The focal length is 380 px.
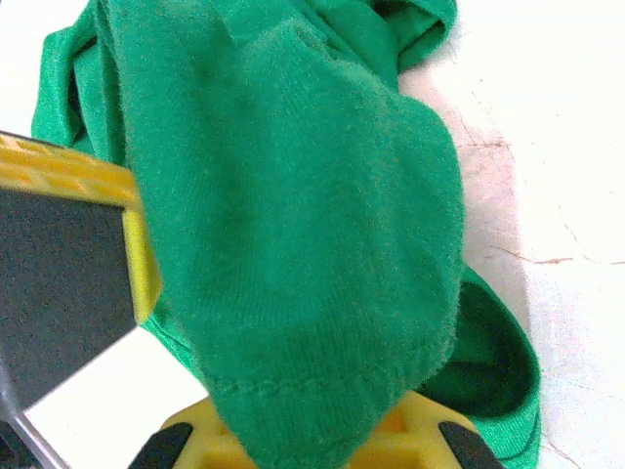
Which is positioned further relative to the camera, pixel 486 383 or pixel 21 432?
pixel 21 432

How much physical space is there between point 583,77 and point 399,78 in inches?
3.05

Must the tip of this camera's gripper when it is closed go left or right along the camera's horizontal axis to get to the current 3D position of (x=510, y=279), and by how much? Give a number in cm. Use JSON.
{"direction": "right", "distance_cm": 8.1}

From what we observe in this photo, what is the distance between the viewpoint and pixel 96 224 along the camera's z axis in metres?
0.086

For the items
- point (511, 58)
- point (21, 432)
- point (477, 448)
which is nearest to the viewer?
point (477, 448)

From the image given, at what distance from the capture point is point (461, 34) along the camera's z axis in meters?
0.180

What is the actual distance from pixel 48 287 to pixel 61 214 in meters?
0.018

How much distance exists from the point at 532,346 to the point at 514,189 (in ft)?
0.209

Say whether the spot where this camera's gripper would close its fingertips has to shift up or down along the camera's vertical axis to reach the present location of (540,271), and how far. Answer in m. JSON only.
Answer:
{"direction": "up", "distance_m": 0.021}

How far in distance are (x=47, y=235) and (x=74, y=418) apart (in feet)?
0.918

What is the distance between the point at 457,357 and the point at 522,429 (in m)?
0.032

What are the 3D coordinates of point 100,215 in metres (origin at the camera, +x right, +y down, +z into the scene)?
(-0.047, -0.005, 0.086)

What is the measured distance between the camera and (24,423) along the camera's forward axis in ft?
1.055

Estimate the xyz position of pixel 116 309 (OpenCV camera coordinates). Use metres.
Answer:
(-0.050, 0.019, 0.100)

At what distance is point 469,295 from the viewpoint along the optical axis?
0.149 m

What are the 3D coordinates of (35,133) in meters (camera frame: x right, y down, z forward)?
(-0.216, -0.081, 0.302)

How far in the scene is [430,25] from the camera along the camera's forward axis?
0.180 m

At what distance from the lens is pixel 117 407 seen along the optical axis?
266 mm

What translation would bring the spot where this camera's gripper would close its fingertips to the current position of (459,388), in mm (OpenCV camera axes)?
(58, 24, 56)

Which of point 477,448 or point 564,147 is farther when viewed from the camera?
point 564,147

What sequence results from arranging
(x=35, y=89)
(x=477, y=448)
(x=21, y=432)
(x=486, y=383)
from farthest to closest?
(x=35, y=89), (x=21, y=432), (x=486, y=383), (x=477, y=448)

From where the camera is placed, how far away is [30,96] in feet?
1.339

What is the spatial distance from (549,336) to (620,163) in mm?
70

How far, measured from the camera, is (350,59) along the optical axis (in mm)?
173

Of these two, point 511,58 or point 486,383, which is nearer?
point 486,383

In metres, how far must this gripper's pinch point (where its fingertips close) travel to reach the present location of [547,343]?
0.105

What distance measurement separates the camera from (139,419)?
25.3cm
